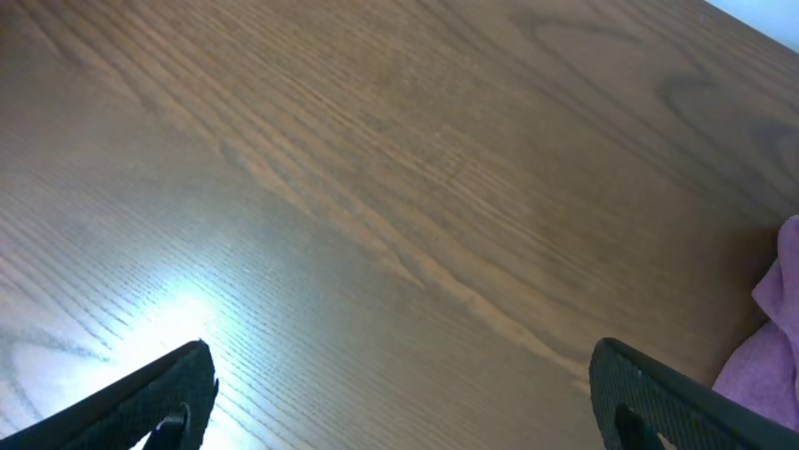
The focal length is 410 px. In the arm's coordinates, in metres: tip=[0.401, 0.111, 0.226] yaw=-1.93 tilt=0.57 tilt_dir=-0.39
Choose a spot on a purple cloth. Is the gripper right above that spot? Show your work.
Purple cloth: at (755, 381)
Where the gripper would land: (391, 308)
Error right in the picture ≈ 0.283 m
Error up in the picture ≈ -0.056 m
Picture right, in the arm's axes = (cos(yaw), sin(yaw)) = (cos(-1.93), sin(-1.93)) = (-0.352, -0.936)
Picture up, in the arm's axes = (-sin(yaw), cos(yaw)) = (0.936, -0.352)
Move = error right * picture right + error up * picture up = 0.283 * (-0.352, -0.936) + (-0.056) * (0.936, -0.352) = (-0.152, -0.245) m
Target = tip + move = (0.401, 0.111) + (-0.152, -0.245) = (0.249, -0.134) m
Distance to move = sqrt((-0.152)^2 + (-0.245)^2) = 0.288 m
Lined up (within 0.02 m)? 0.288 >= 0.02, so no
